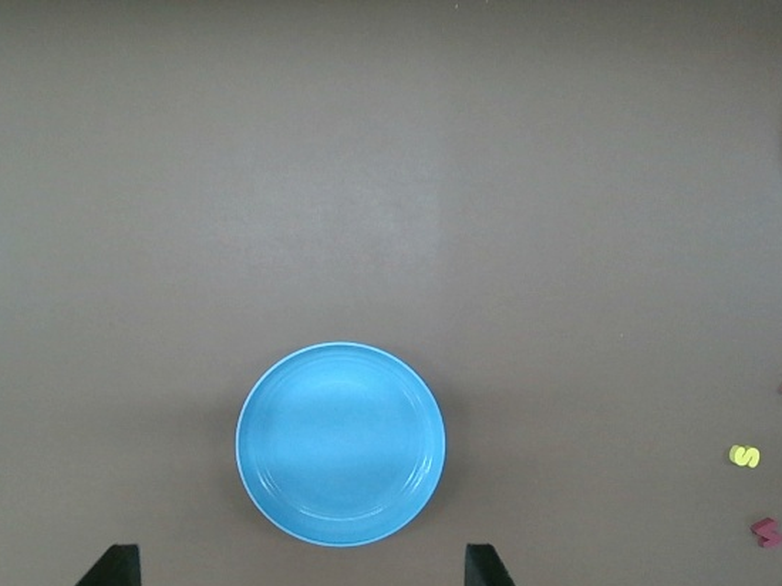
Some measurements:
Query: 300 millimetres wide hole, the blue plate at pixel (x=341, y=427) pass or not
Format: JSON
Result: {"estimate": true}
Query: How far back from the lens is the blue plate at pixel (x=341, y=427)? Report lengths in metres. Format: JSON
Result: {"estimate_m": 0.54}
